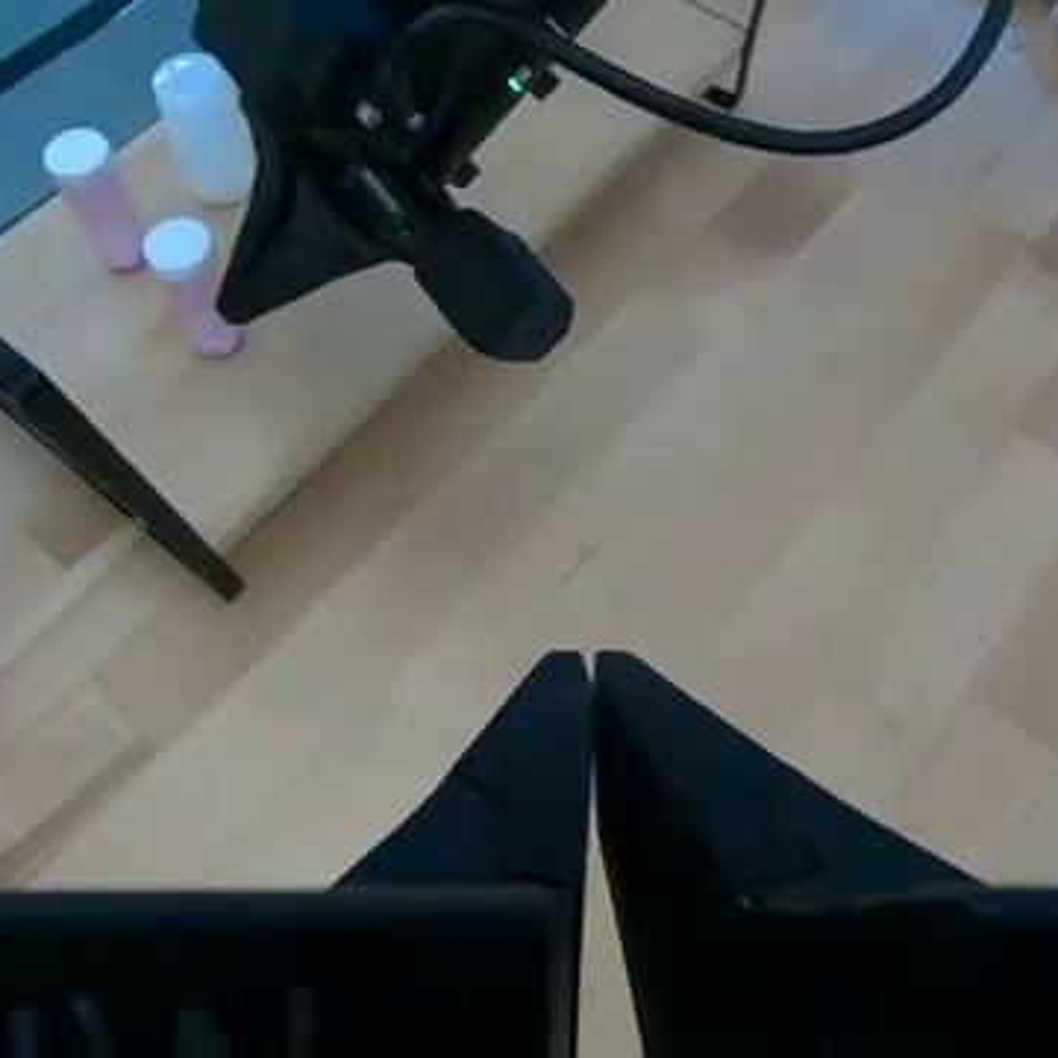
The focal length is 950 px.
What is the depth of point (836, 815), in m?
0.067
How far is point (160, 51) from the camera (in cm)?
185.1
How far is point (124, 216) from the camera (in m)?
0.420
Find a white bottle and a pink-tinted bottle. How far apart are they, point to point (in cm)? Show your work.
White bottle: pixel (207, 130), depth ≈ 42.4 cm
Pink-tinted bottle: pixel (77, 157), depth ≈ 39.0 cm
Difference in the image plane ≈ 5.0 cm
Depth difference = 42.4 - 39.0 = 3.4 cm
Total distance = sqrt(difference in the image plane^2 + depth difference^2) = sqrt(5.0^2 + 3.4^2) = 6.0 cm
